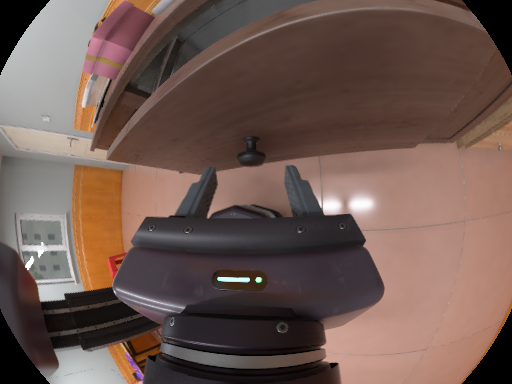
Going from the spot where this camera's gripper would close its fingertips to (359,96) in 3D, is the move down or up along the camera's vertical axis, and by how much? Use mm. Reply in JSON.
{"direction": "up", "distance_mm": 55}

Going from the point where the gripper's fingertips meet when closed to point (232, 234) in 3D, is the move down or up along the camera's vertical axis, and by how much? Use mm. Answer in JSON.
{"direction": "down", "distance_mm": 35}

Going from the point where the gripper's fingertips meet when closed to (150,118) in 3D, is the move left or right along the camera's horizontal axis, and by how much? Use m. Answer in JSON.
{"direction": "left", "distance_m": 0.089}

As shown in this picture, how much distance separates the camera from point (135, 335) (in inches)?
10.25

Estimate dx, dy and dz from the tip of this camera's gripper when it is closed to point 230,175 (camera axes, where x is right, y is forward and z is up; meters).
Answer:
(-0.156, 0.898, 0.088)

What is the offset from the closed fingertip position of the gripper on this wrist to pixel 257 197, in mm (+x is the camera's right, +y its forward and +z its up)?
(14, 787, -47)

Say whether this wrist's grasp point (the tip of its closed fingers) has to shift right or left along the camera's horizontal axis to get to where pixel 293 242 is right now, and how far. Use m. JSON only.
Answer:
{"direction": "right", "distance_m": 0.020}

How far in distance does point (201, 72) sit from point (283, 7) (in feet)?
1.242

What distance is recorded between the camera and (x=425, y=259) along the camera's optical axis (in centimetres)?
46.2

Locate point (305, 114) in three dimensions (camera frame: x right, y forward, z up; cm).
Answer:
(4.3, 13.3, 6.8)

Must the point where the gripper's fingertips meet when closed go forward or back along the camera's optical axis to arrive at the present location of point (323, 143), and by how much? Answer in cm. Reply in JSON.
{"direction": "forward", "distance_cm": 4.0}

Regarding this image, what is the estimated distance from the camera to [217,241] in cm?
6.7

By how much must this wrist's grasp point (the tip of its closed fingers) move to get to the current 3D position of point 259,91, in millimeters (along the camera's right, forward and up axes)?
(8, -60, 53)

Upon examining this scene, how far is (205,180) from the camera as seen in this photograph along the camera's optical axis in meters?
0.136

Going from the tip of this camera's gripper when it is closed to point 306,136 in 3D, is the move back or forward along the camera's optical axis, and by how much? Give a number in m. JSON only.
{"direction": "forward", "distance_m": 0.020}

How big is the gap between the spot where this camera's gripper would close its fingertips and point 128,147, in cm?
17.2

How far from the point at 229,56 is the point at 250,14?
14.83 inches

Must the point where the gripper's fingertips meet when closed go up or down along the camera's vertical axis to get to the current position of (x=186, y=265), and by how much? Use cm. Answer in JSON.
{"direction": "down", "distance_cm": 4.4}

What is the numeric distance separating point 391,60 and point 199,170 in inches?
14.35

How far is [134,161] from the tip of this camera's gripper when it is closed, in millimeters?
227
